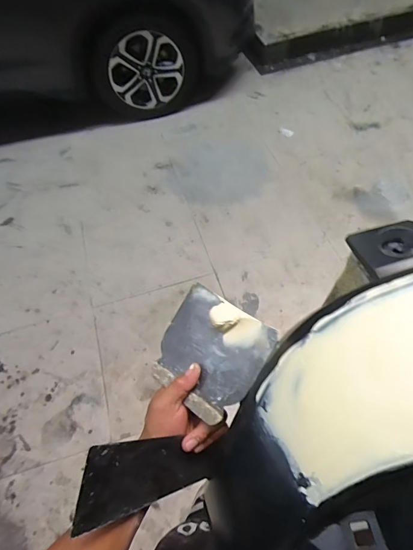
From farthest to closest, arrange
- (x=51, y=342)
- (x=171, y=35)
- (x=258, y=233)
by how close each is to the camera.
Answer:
1. (x=171, y=35)
2. (x=258, y=233)
3. (x=51, y=342)

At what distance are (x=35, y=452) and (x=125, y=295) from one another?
0.712 m

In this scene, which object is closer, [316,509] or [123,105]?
[316,509]

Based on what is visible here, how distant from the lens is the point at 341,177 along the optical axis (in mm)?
2016

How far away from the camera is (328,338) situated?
295 mm

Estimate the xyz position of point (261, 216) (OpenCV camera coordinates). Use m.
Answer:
(0.300, -0.316, 1.929)

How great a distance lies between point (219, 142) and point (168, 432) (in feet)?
6.772

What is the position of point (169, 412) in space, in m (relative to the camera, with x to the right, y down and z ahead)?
(-0.037, 0.139, 0.362)

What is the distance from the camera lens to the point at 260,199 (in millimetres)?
1994

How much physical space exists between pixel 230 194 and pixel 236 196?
37 mm

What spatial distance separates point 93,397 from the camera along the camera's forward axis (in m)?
1.445

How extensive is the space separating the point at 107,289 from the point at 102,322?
16.0 cm

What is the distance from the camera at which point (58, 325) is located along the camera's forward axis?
1590 millimetres

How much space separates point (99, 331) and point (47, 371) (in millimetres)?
271

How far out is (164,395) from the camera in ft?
1.198

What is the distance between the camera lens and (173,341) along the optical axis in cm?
40.6

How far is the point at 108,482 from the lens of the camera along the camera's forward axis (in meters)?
0.319

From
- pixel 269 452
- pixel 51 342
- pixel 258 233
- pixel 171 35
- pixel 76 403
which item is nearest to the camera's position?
pixel 269 452

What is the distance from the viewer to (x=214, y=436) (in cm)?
38.1

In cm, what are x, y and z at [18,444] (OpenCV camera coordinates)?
(-71.9, 64.6, 135.6)

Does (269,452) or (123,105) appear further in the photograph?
(123,105)

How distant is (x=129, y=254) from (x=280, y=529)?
5.053ft
